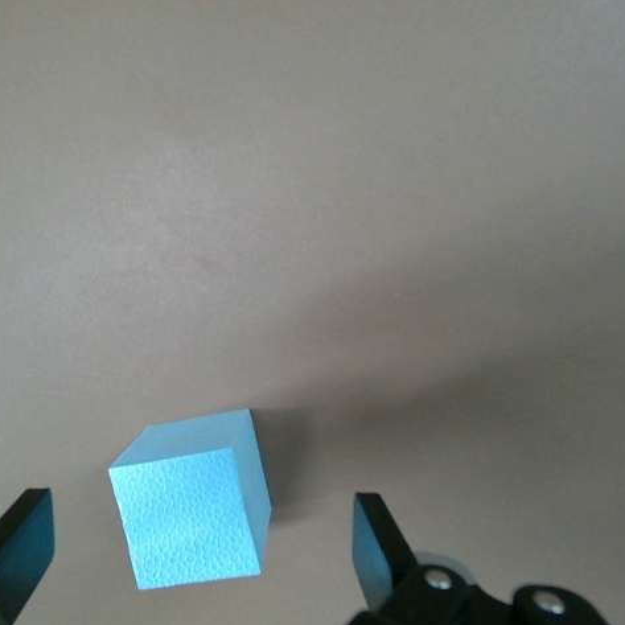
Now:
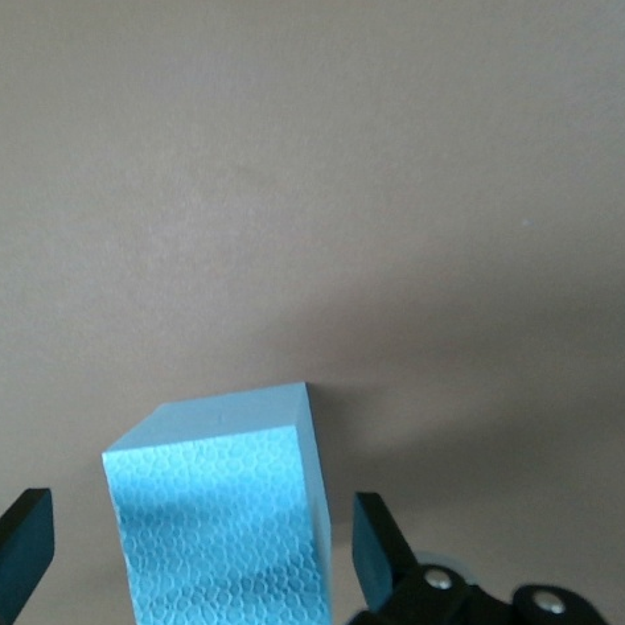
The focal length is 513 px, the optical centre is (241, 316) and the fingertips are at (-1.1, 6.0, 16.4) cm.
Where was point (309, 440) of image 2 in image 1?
[249, 451]
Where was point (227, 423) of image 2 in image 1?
[191, 444]
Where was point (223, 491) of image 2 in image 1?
[187, 490]
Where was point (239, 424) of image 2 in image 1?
[198, 446]
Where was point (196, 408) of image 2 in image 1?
[171, 430]
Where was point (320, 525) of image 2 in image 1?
[252, 509]
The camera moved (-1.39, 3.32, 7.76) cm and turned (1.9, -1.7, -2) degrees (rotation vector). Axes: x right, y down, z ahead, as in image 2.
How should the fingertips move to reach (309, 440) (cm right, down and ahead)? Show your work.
In image 1: (249, 451)
Lens distortion: small
Corrected for the turn = (249, 451) rotated by (-1.9, 1.7, 2) degrees = (259, 470)
Disparity in x = 259 - 309 = -50 px
Pixels from centre = 259 - 241 = 18 px
Depth = (focal length · move right - pixels from centre · move ahead) / disparity = (513 · (-1.39) - 18 · 7.76) / (-50) = (-713.07 - 139.68) / (-50) = -852.75 / (-50) = 17.1 cm
Right of the camera = (x - centre x) · depth / focal length = (309 - 241) · 17.1 / 513 = 2.3 cm
Down from the camera = (y - centre y) · depth / focal length = (440 - 316) · 17.1 / 513 = 4.1 cm
From the fingertips = (right, down, depth) - fingertips = (2.3, 4.1, 17.1) - (-1.1, 6.0, 16.4) = (3.4, -1.9, 0.7) cm
Between the fingers? maybe
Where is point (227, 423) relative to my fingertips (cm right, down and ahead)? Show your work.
In image 1: (191, 444)
Lens distortion: small
Corrected for the turn = (191, 444) rotated by (-1.9, 1.7, 2) degrees = (201, 460)
Disparity in y = 460 - 423 = 37 px
Pixels from centre = 460 - 316 = 144 px
Depth = (focal length · move down - pixels from centre · move ahead) / disparity = (513 · 3.32 - 144 · 7.76) / 37 = (1703.16 - 1117.44) / 37 = 585.72 / 37 = 15.8 cm
Right of the camera = (x - centre x) · depth / focal length = (227 - 241) · 15.8 / 513 = -0.4 cm
Down from the camera = (y - centre y) · depth / focal length = (423 - 316) · 15.8 / 513 = 3.3 cm
From the fingertips = (right, down, depth) - fingertips = (-0.4, 3.3, 15.8) - (-1.1, 6.0, 16.4) = (0.7, -2.7, -0.6) cm
Between the fingers? no
